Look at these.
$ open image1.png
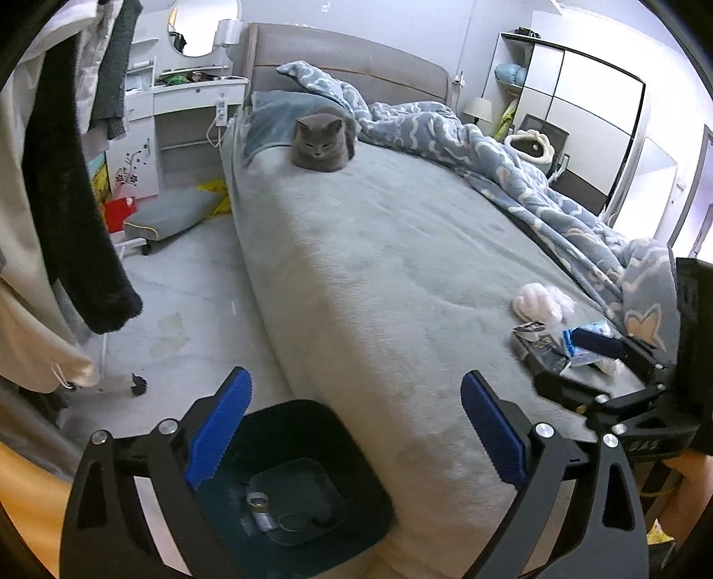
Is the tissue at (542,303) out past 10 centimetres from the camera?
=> Yes.
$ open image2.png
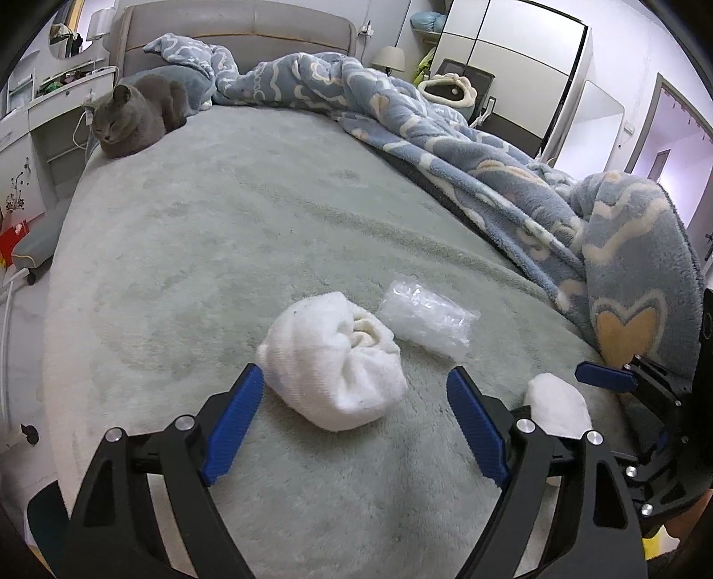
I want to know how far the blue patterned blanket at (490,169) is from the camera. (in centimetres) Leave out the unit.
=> 32.7
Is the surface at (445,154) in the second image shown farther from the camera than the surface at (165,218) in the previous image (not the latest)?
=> No.
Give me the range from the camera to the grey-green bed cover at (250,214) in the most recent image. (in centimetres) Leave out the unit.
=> 23.5
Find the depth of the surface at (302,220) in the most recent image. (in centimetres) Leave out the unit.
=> 24.5
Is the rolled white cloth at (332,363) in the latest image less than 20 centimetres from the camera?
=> Yes.
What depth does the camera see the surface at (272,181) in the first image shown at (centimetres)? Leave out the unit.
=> 57.5
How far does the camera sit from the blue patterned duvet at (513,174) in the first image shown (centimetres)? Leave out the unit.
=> 62.4
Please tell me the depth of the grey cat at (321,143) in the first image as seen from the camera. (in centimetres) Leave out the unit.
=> 52.2
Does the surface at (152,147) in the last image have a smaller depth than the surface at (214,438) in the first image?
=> No.
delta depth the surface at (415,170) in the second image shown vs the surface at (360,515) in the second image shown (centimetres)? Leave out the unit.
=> 30.3
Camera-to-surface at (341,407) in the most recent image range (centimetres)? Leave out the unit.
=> 9.8
